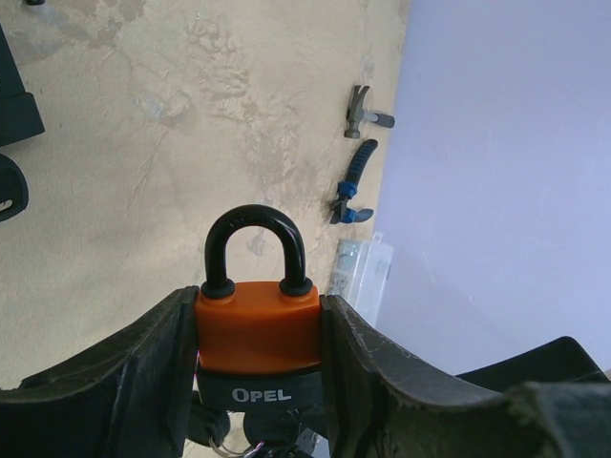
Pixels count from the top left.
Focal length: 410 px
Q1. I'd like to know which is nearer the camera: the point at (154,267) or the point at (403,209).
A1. the point at (154,267)

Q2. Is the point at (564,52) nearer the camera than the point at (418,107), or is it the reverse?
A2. the point at (564,52)

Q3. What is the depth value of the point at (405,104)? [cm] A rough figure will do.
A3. 70 cm

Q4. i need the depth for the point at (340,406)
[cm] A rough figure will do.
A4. 10 cm

